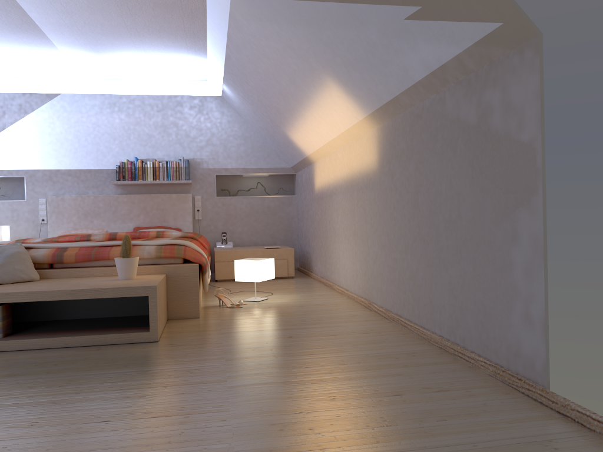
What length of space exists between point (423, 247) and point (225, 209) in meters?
4.09

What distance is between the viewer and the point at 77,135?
620cm

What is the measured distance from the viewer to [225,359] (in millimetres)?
2430

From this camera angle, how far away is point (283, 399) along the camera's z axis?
6.10ft

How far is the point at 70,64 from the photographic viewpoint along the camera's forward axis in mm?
5636

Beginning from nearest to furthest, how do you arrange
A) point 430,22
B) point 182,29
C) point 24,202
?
point 430,22 → point 182,29 → point 24,202

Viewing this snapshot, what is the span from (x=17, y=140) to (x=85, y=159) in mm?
777

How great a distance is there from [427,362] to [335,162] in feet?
8.45

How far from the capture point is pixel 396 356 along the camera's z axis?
7.87 ft

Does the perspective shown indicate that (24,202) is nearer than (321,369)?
No

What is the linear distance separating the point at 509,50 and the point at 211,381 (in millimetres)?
1707

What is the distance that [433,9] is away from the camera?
2.07m

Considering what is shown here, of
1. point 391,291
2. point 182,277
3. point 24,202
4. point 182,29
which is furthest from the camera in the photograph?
point 24,202

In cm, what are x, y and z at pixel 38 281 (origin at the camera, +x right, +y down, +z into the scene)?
(-162, 34, 321)

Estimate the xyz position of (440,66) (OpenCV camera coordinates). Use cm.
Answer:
(62, -72, 234)

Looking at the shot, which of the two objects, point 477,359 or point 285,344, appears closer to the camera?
point 477,359

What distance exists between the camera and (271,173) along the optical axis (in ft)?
21.7

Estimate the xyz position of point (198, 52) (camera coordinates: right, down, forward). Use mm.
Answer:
(-1056, -1778, 5336)

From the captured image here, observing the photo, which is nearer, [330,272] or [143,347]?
[143,347]

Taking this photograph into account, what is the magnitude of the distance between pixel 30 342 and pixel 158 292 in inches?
26.8

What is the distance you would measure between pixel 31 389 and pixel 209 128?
4.79 meters

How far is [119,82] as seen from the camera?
247 inches

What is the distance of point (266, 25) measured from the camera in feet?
11.6
